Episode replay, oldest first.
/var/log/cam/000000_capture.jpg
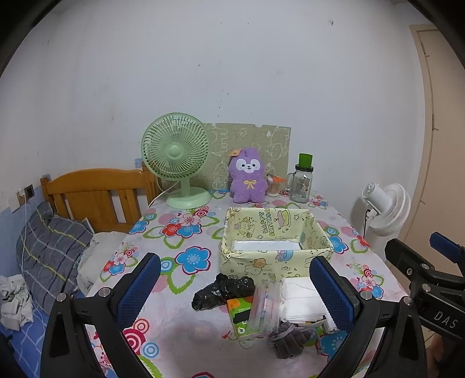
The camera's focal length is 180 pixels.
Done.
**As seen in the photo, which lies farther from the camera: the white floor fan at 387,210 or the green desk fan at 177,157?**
white floor fan

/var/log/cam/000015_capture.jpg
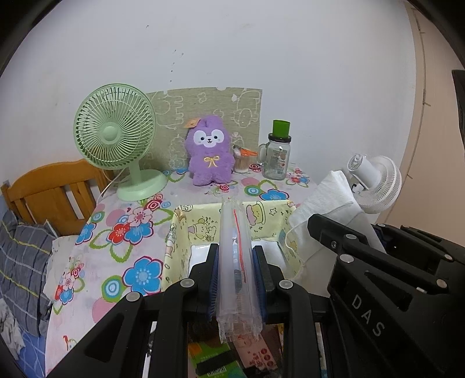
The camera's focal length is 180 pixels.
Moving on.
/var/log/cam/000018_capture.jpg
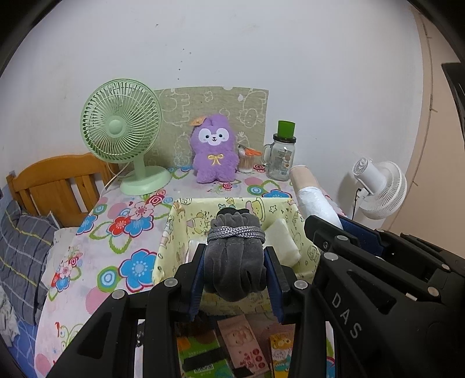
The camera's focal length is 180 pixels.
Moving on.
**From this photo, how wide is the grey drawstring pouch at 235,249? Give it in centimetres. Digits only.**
3.5

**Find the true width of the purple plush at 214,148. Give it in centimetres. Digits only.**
13.3

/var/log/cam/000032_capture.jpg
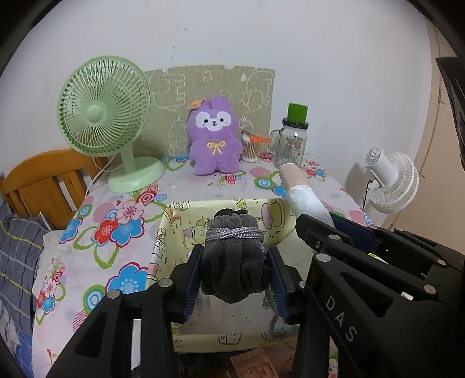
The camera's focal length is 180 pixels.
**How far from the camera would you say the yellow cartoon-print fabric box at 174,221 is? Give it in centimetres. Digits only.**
20.4

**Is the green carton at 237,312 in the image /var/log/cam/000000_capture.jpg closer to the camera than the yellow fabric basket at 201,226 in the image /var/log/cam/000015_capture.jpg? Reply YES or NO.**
YES.

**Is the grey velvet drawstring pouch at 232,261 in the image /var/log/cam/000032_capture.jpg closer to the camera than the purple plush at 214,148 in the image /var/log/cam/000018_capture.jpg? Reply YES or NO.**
YES.

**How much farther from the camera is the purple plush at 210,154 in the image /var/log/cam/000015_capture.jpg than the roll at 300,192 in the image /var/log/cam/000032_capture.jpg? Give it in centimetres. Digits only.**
35.2

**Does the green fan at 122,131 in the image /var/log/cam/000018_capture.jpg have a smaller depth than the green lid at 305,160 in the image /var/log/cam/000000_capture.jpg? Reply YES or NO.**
YES.

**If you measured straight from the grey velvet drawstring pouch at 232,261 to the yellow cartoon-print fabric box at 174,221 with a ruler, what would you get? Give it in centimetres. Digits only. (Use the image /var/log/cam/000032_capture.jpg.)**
12.7

